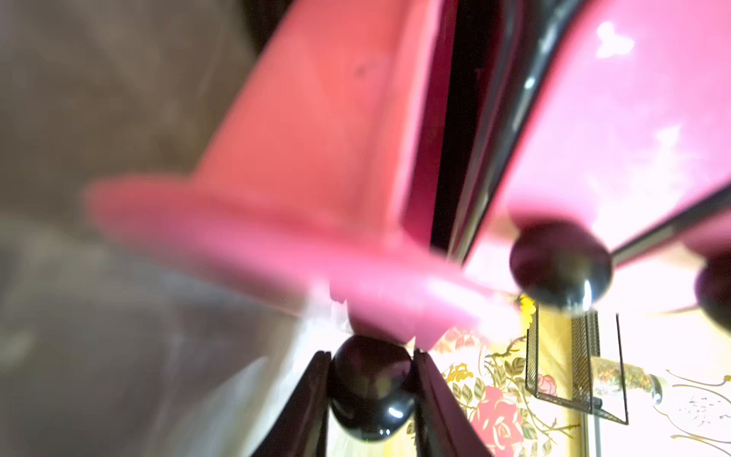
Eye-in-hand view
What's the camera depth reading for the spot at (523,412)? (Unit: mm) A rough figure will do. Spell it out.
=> five hundred forty-four millimetres
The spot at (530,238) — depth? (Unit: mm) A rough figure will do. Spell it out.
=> ninety millimetres
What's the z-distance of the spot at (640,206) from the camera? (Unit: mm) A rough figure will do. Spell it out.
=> seventy-one millimetres
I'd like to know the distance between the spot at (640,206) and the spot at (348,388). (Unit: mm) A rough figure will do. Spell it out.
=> ninety-eight millimetres
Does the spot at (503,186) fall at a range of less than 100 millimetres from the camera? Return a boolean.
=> true
